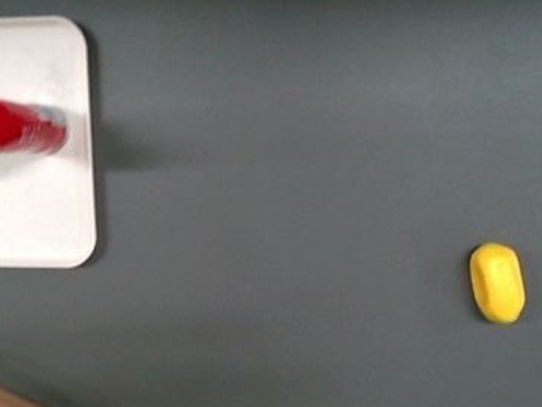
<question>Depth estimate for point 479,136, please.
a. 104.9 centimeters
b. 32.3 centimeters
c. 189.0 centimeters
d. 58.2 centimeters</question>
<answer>d</answer>
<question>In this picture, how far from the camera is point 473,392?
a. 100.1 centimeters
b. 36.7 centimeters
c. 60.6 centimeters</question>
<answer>c</answer>
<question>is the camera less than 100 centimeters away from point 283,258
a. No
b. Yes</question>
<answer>b</answer>
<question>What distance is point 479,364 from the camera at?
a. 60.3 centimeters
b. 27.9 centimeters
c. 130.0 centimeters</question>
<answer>a</answer>
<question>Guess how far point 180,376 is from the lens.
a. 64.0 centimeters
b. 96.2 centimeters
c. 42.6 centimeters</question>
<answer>a</answer>
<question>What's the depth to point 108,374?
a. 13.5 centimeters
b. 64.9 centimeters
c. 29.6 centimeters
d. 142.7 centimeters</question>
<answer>b</answer>
